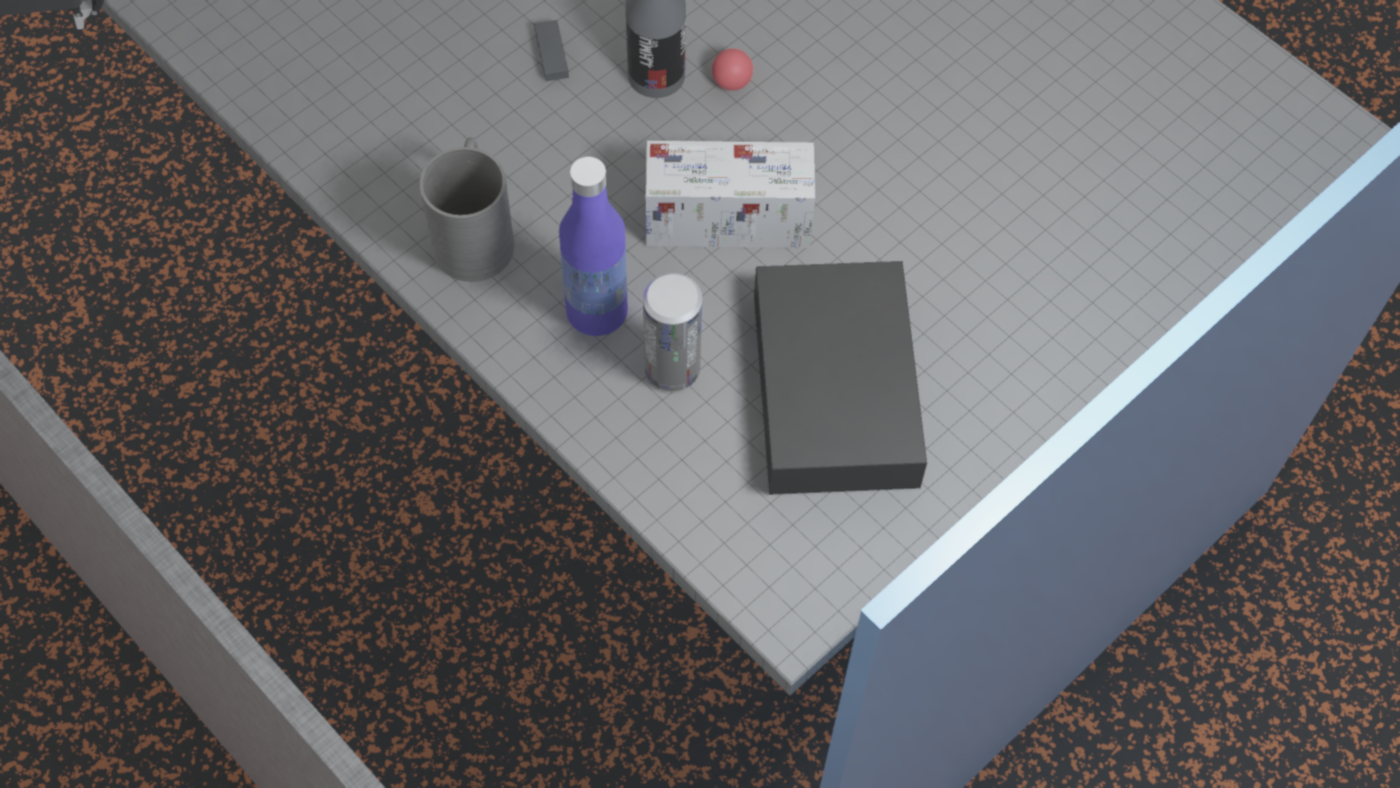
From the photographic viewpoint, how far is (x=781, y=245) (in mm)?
1892

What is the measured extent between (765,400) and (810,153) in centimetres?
25.3

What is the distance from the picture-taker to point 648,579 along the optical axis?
2.534 metres

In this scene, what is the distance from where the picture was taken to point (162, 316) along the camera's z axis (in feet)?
8.906

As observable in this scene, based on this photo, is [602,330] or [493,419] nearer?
[602,330]

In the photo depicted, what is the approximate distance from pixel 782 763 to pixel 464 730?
404 mm

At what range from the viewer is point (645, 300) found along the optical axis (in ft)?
5.615

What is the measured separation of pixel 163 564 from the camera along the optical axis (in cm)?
145.4

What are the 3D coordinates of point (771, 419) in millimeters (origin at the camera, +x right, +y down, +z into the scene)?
(65, 23, 1745)

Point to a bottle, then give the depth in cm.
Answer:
(593, 254), 172.1 cm

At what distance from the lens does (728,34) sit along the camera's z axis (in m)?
2.023

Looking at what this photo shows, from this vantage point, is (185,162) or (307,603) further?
(185,162)

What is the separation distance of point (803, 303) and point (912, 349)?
0.365 feet

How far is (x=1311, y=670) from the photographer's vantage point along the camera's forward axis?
2.486 meters

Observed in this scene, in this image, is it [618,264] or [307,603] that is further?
[307,603]

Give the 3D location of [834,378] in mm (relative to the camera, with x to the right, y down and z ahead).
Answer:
(124, -14, 1766)

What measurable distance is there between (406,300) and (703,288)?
0.946ft

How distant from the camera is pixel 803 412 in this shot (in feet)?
5.737
